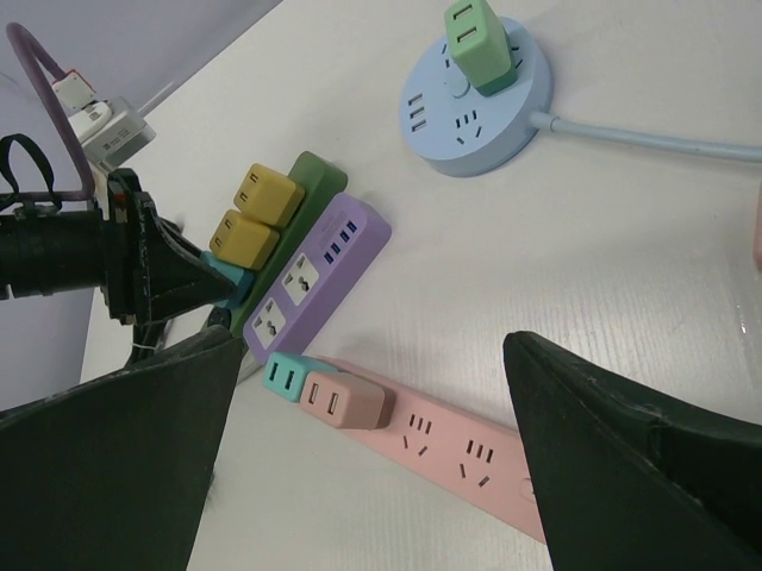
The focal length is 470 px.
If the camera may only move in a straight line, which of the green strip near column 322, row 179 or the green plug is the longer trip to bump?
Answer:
the green strip
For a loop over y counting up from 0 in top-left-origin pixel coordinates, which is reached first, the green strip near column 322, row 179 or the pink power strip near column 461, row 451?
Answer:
the green strip
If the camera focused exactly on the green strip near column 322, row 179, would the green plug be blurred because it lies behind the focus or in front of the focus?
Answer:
in front of the focus
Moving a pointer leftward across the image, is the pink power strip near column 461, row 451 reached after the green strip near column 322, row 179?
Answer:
no
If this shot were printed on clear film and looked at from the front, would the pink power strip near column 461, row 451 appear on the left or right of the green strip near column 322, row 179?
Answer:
right
